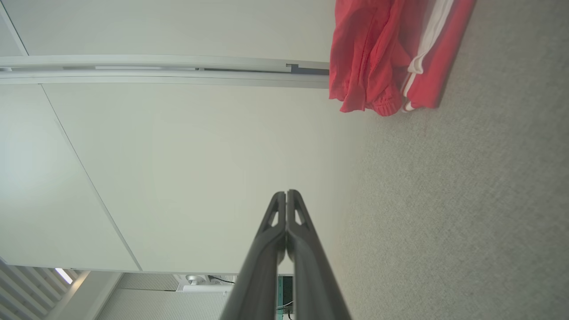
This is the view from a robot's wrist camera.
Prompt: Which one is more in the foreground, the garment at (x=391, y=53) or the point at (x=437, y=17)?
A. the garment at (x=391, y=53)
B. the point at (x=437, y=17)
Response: B.

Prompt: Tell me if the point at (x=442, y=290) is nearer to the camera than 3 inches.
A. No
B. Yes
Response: A.

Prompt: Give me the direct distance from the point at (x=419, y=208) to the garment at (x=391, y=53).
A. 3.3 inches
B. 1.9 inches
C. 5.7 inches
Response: C.

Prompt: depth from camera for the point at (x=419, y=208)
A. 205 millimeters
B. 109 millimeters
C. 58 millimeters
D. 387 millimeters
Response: A.

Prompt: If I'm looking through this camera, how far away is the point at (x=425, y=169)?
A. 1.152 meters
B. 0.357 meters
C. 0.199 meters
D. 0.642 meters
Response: C.

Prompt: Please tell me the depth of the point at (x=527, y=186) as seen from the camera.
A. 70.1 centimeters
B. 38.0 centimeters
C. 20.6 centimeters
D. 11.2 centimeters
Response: D.

